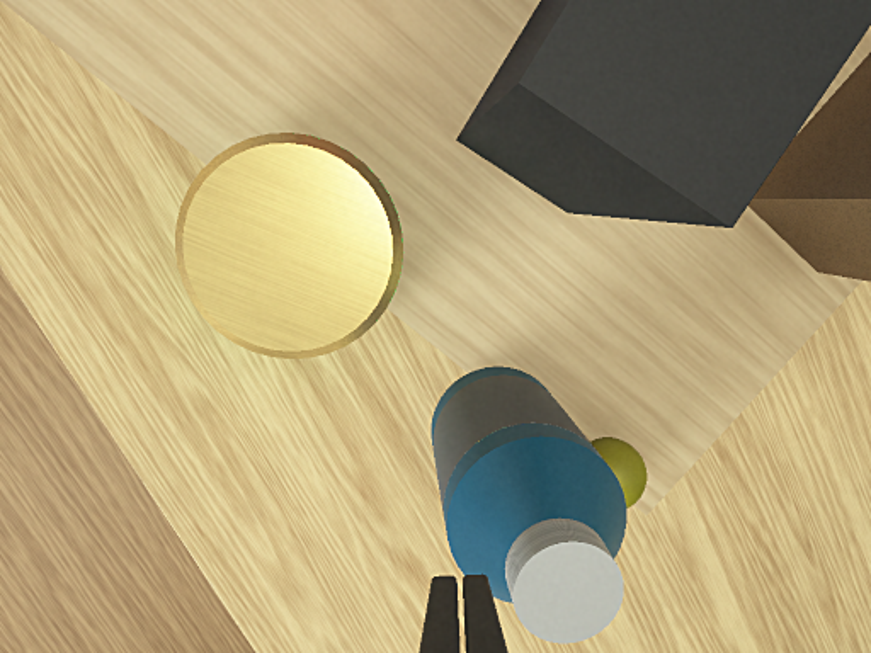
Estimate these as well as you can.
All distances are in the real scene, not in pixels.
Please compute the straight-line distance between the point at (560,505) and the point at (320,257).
4.9 inches.
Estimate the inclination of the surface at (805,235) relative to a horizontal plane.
90°.
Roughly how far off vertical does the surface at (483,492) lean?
33°.
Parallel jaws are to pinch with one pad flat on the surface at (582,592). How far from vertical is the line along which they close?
0°.
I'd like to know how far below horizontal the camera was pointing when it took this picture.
78°.
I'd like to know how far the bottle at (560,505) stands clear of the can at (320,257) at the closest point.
1.9 inches.
